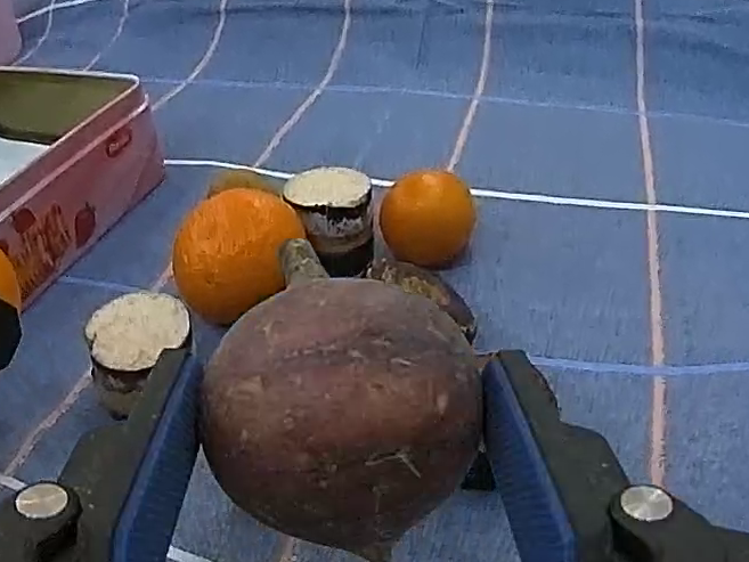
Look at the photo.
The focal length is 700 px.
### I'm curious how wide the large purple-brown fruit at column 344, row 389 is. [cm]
4.5 centimeters

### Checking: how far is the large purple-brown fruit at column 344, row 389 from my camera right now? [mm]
98 millimeters

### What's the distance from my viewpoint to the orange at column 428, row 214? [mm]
244 millimeters

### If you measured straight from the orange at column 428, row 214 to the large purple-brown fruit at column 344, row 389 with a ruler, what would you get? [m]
0.150 meters

